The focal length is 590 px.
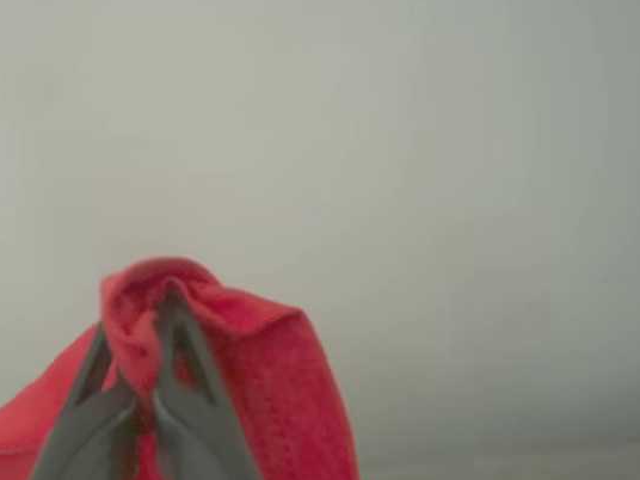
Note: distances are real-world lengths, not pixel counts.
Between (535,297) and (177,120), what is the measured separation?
263mm

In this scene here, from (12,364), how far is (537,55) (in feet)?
1.441

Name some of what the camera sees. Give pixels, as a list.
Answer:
- garment (240, 397)

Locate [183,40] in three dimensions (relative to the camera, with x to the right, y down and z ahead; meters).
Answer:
(-0.078, -0.116, 0.334)

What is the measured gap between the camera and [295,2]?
1.079 feet

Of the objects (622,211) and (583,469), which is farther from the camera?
(622,211)

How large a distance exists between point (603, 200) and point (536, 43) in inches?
4.26

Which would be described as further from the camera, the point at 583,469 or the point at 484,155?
the point at 484,155

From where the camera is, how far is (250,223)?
0.398 meters

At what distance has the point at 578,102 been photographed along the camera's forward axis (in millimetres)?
366

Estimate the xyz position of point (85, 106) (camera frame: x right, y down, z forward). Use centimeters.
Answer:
(-14.5, -8.5, 35.0)

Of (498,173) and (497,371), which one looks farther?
(497,371)

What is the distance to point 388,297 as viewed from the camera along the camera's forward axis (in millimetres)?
431

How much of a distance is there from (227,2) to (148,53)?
0.177 feet

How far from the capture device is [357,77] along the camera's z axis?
0.352 metres

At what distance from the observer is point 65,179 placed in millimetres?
374

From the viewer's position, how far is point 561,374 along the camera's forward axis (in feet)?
1.531

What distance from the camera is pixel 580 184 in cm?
39.1
